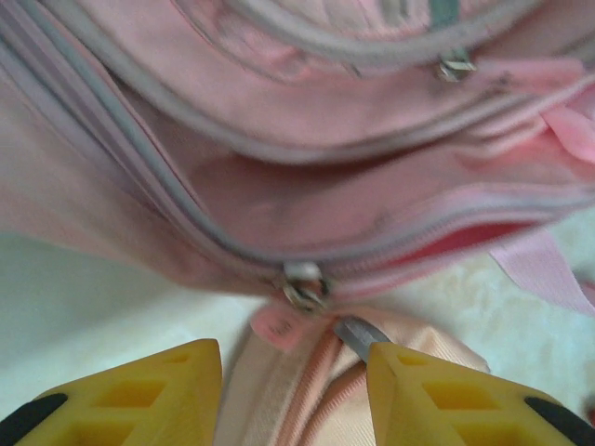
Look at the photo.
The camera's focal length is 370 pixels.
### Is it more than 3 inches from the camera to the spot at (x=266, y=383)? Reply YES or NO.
YES

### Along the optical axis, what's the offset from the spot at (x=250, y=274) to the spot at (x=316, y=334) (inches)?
Roughly 1.8 inches

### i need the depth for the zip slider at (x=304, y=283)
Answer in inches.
Roughly 3.0 inches

